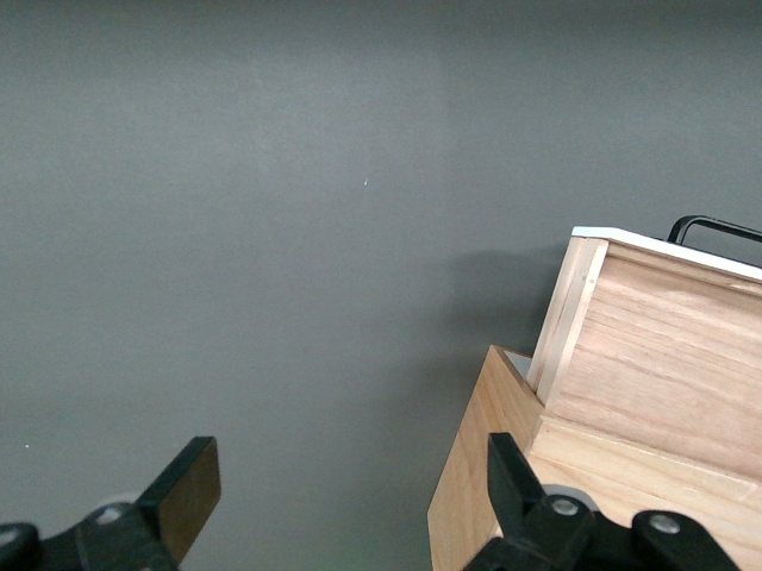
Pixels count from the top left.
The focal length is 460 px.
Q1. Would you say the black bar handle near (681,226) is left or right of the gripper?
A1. Right

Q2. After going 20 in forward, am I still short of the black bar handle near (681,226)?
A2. No

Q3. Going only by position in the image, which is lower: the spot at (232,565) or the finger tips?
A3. The spot at (232,565)

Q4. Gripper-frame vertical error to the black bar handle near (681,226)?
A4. 3.8 in up

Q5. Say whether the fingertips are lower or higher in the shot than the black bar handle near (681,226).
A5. Lower

